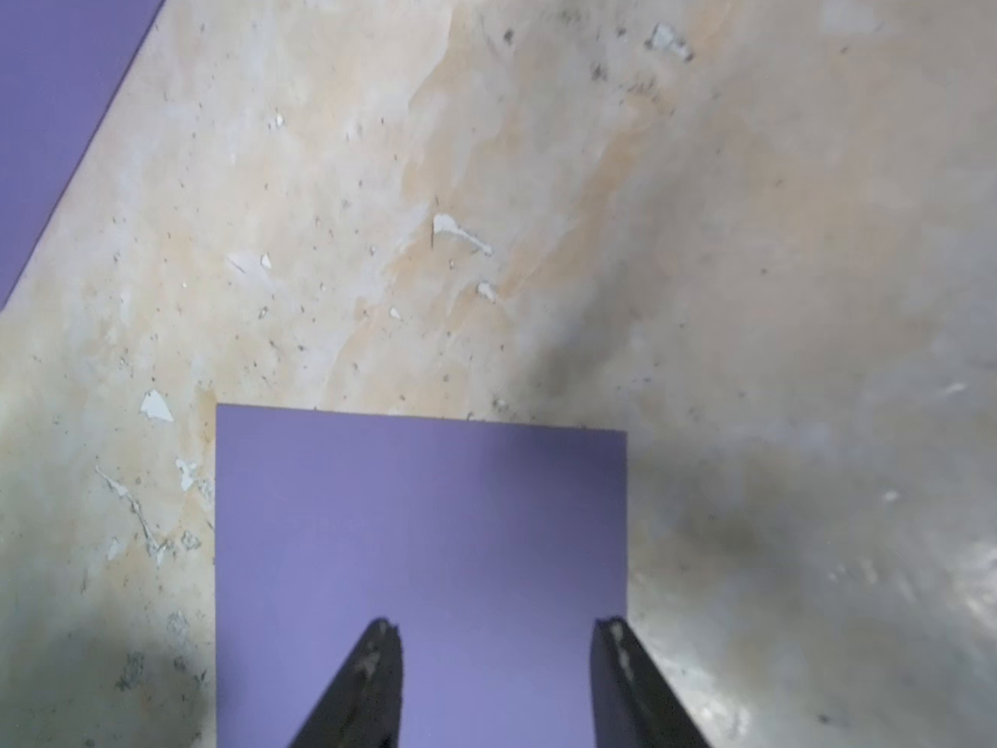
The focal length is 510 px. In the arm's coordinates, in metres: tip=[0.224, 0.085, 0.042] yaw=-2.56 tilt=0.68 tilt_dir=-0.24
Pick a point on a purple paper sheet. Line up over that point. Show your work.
Purple paper sheet: at (455, 527)
Going straight down, the gripper lands at: (554, 576)
Gap right in the image ~ -0.028 m
Gap up in the image ~ 0.008 m
Image right, in the arm's axes = (cos(yaw), sin(yaw)) = (cos(-2.56), sin(-2.56)) = (-0.836, -0.549)
Image up, in the arm's axes = (-sin(yaw), cos(yaw)) = (0.549, -0.836)
Move = gap right * image right + gap up * image up = -0.028 * (-0.836, -0.549) + 0.008 * (0.549, -0.836) = (0.028, 0.009) m
Target = tip + move = (0.224, 0.085) + (0.028, 0.009) = (0.252, 0.094) m
Length of the move = sqrt(0.028**2 + 0.009**2) = 0.029 m
Lined up before moving (within 0.02 m)? 0.029 >= 0.02, so no
